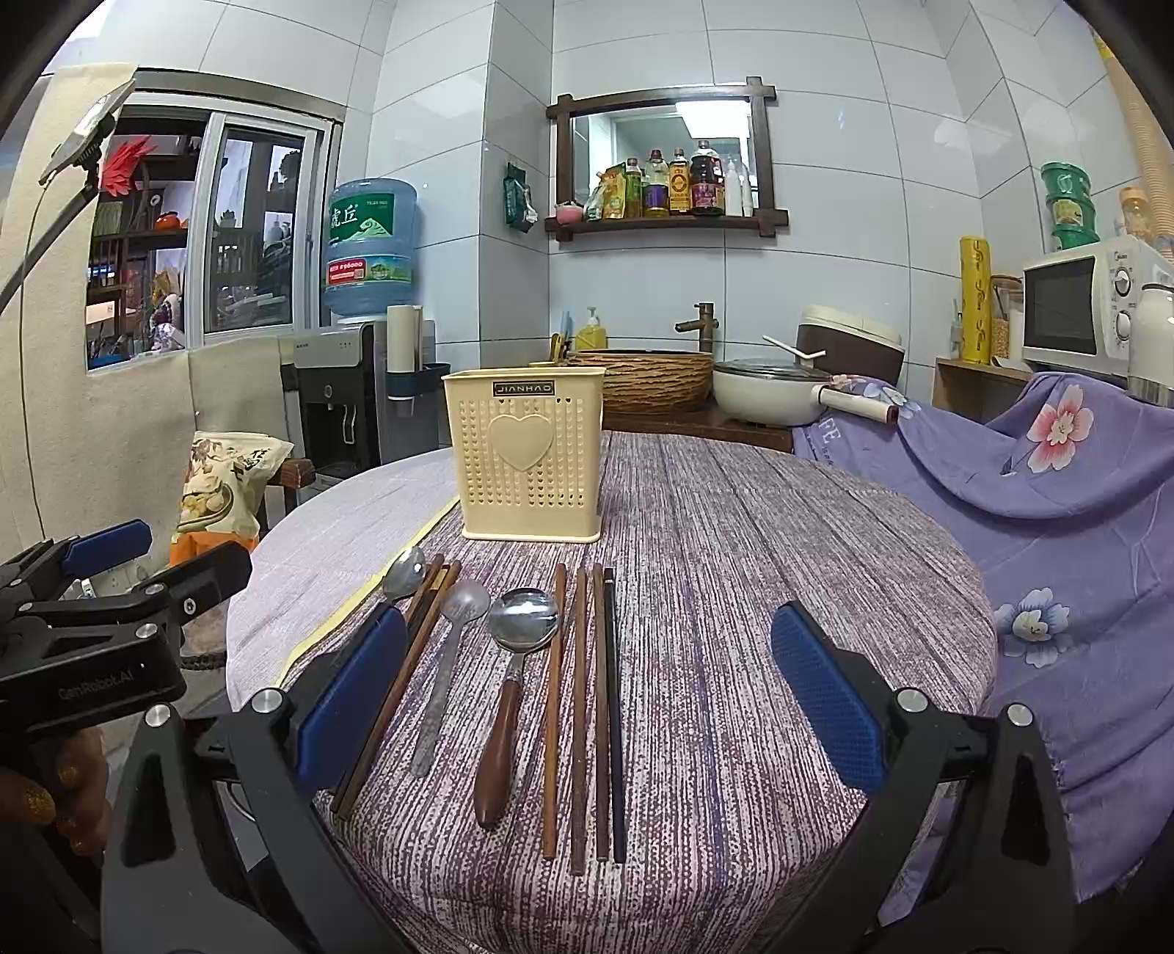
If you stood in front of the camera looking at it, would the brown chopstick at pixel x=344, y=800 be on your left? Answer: no
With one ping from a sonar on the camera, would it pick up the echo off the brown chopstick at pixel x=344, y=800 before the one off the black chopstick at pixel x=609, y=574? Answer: yes
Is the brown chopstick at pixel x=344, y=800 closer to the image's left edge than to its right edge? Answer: yes
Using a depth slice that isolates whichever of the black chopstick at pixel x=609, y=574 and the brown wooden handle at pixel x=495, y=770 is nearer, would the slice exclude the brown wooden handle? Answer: no
